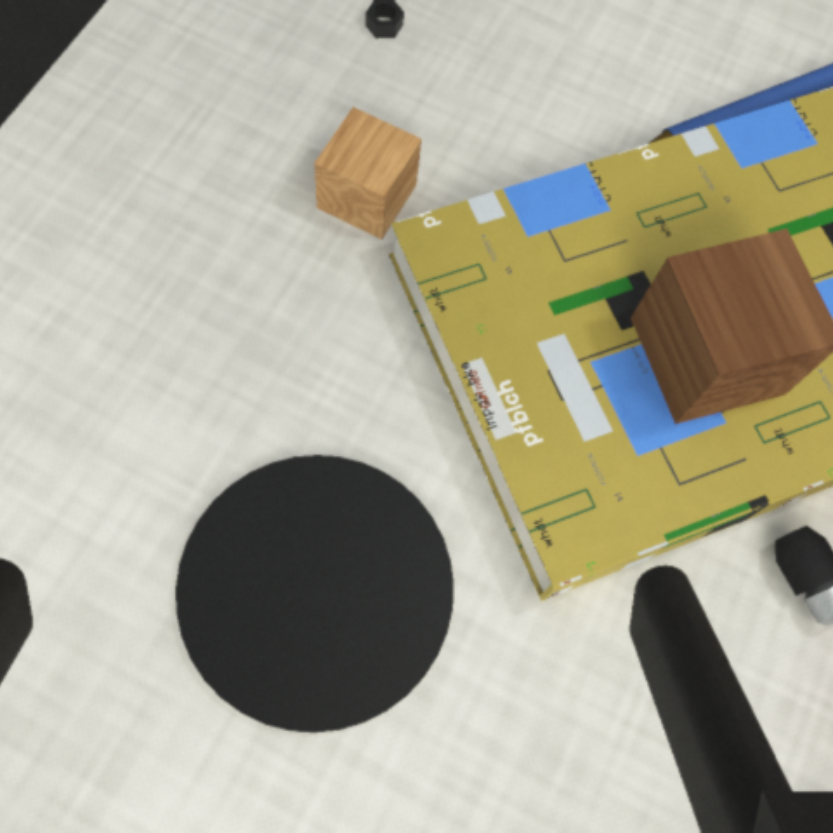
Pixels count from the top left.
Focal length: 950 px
How far in front of the end effector tip, along its axis, is the cube at <367, 172>? [m]
0.263 metres
Along the hand's own axes, what displacement gets it to the pen at <793, 87>? [m]
0.193 metres to the right / 0.050 metres up / 0.335 metres forward
gripper cam: up or down to line up with the surface at <394, 731>?
down
The plug at <816, 575>, left or right of the fingertips, and how much? [m]
0.163 metres to the right
Robot hand: nearer to the coaster at <314, 594> or to the nut at <384, 11>?
the coaster
Sideways, where's the book at <582, 367> compared to the fingertips? [m]
0.081 metres to the right
